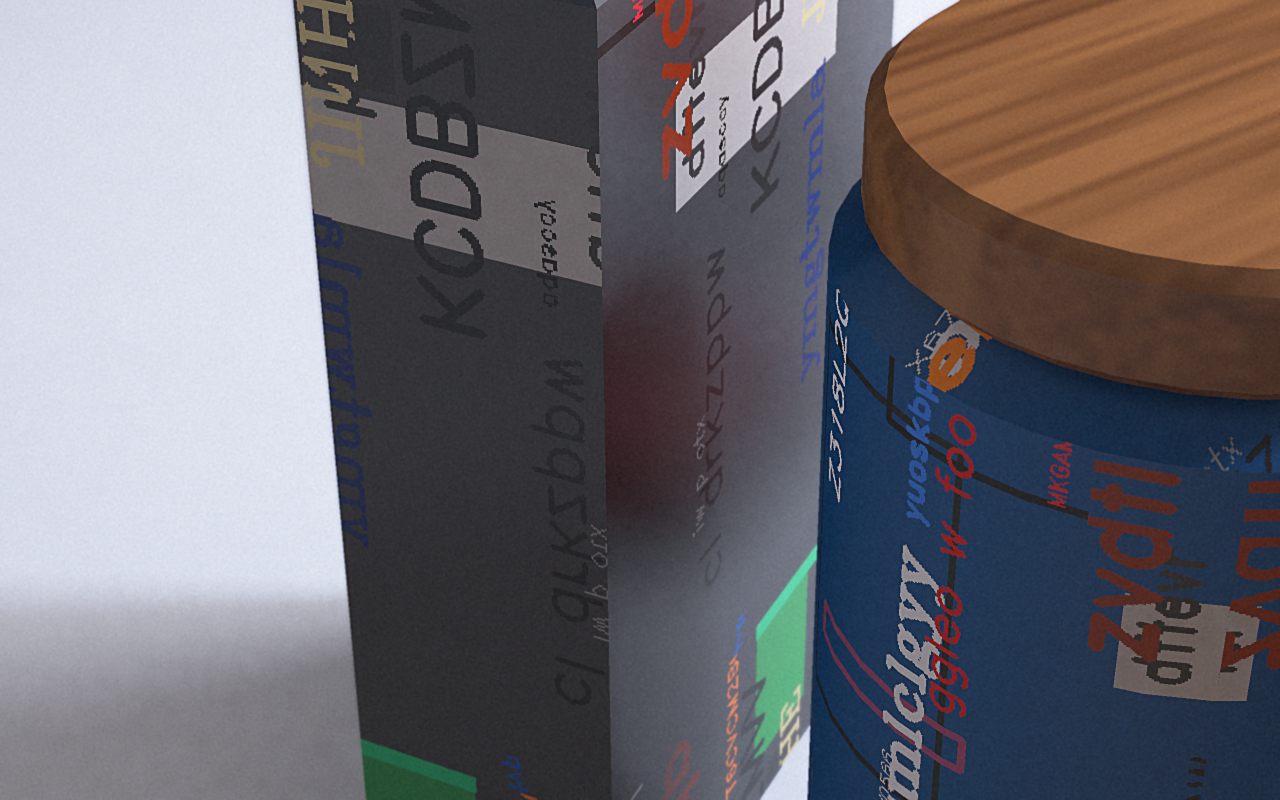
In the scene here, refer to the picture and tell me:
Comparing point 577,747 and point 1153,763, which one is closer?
point 1153,763

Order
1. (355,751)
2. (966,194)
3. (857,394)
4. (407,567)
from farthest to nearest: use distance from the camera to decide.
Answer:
(355,751)
(407,567)
(857,394)
(966,194)

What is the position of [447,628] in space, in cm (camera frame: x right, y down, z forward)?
(-2.6, 3.1, 33.1)

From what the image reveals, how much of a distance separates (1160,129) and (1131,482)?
0.040m

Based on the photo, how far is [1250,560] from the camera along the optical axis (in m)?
0.248

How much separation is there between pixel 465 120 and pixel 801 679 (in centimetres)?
14.4

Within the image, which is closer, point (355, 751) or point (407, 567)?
point (407, 567)

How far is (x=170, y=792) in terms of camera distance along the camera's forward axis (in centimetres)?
39.8

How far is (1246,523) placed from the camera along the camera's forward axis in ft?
0.806

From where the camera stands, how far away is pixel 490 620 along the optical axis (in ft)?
1.070

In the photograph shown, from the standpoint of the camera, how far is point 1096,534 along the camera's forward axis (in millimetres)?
251

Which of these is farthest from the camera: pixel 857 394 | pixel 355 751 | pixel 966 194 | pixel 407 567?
pixel 355 751

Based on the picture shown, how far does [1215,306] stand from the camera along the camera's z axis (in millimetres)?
237

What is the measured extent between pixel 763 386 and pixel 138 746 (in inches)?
5.13

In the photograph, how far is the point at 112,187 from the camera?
570 mm

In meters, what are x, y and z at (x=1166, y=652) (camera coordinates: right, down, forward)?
(0.055, 0.026, 0.256)

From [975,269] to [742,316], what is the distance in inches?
3.41

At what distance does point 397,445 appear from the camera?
31.8cm

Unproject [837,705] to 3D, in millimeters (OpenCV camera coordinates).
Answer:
(24, 37, 297)

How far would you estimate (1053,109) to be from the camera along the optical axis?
265mm

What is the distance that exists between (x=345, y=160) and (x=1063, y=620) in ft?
0.338

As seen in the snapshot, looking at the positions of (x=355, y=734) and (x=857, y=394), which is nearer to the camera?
(x=857, y=394)

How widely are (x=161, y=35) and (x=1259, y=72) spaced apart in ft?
1.376
